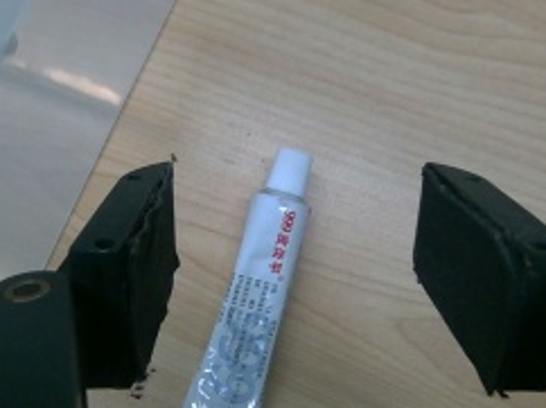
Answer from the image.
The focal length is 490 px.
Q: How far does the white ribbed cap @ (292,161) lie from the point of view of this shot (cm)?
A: 18 centimeters, roughly.
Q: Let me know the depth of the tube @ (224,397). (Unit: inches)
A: The camera is 6 inches from the tube @ (224,397).
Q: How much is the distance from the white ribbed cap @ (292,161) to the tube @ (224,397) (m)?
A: They're about 0.09 meters apart.
